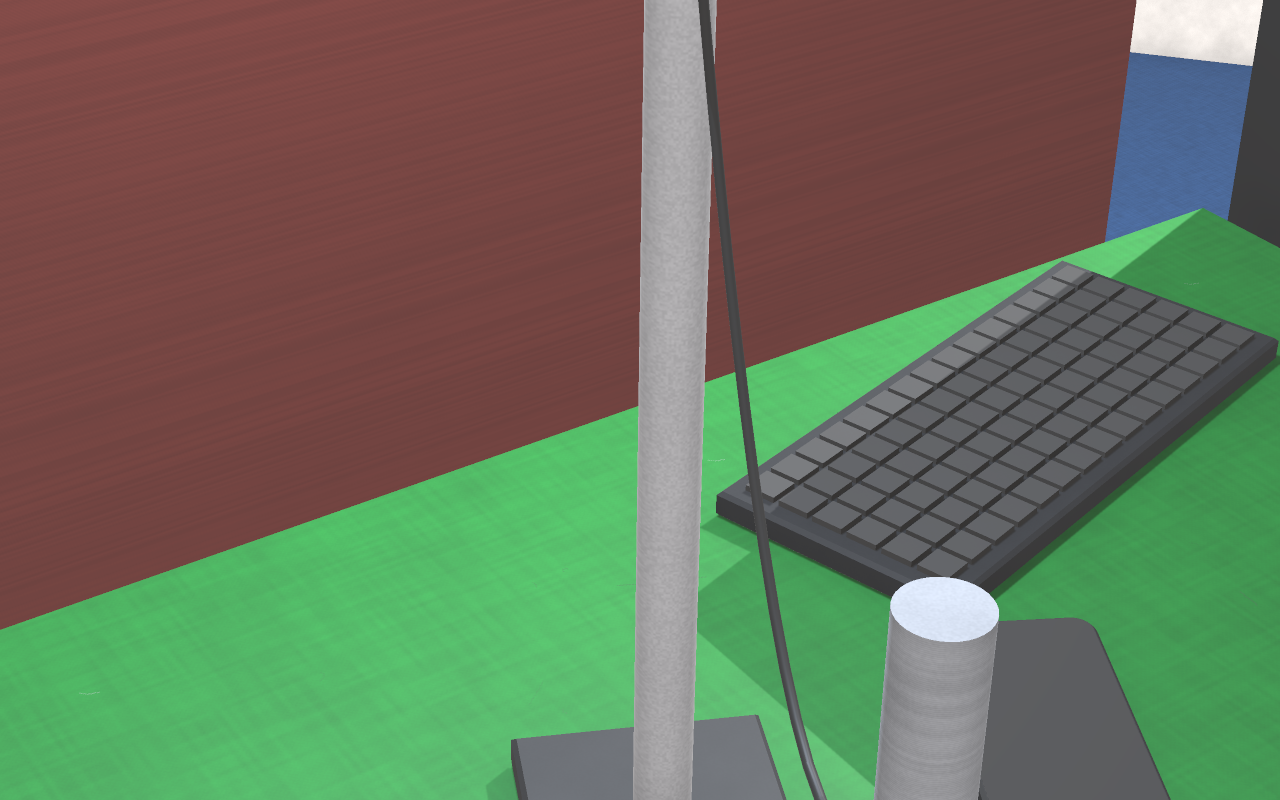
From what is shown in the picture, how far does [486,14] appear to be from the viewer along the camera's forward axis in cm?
111.4

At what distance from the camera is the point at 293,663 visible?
992 mm

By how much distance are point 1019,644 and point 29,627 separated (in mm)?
424

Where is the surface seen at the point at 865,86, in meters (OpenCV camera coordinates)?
(0.123, -0.171, 1.280)

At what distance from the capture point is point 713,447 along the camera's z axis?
113.9 cm

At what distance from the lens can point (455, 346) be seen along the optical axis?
1.195 m

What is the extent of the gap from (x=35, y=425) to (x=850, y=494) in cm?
37.3

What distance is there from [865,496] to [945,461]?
0.050 metres

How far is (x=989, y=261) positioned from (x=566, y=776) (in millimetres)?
594

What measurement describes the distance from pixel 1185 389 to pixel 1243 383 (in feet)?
0.162

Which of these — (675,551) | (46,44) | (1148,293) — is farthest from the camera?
(1148,293)

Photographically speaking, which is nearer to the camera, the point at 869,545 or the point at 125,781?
the point at 125,781

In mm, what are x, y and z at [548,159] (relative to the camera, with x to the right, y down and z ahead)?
(-46, -120, 1175)

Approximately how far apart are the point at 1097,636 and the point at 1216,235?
406mm

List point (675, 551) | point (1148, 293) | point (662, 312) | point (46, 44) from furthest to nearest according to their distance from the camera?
point (1148, 293) > point (46, 44) > point (675, 551) > point (662, 312)

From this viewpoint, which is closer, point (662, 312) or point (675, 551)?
point (662, 312)

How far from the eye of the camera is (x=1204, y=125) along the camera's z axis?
11.143ft

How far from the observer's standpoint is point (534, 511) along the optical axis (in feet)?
3.578

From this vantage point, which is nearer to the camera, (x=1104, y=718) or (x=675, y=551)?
(x=675, y=551)

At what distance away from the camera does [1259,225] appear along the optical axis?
138.2cm

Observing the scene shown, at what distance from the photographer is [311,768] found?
0.935 metres

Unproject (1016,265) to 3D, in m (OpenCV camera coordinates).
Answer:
(0.227, -0.081, 1.421)

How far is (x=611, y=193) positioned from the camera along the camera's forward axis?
1.209 metres
